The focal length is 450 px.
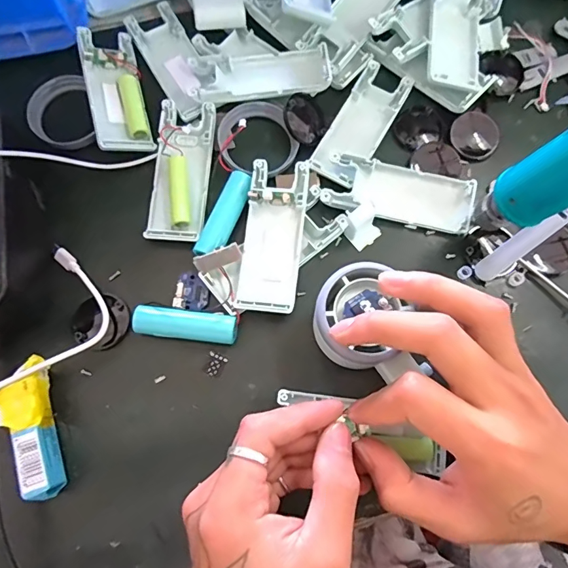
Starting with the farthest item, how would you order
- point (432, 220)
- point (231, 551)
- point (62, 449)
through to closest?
point (432, 220) > point (62, 449) > point (231, 551)

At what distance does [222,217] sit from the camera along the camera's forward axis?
1.022 ft

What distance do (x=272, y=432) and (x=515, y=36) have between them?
36.4cm

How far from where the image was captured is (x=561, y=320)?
30.1 centimetres

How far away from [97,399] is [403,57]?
0.32 meters

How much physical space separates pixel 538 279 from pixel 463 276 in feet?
0.17

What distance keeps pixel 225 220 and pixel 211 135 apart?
0.07m

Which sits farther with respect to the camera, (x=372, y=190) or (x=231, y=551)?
(x=372, y=190)

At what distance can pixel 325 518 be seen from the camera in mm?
215

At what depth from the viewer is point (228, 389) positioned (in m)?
0.30

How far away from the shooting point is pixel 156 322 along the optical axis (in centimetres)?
29.3

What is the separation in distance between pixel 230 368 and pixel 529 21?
0.37m

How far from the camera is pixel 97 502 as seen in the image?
28.0 cm

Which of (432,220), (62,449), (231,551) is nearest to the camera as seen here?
(231,551)

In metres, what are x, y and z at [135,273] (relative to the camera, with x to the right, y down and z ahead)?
(-0.121, -0.009, 0.367)

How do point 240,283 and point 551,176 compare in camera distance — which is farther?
point 240,283

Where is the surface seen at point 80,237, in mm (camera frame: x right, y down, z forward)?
(-156, -36, 346)

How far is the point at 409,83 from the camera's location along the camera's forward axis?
1.123 feet

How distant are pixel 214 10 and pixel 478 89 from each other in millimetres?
208

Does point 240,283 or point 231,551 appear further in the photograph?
point 240,283

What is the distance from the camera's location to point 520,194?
0.24 metres

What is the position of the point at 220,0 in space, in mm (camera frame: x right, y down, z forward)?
(-49, -219, 350)

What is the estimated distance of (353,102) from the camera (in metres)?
0.35
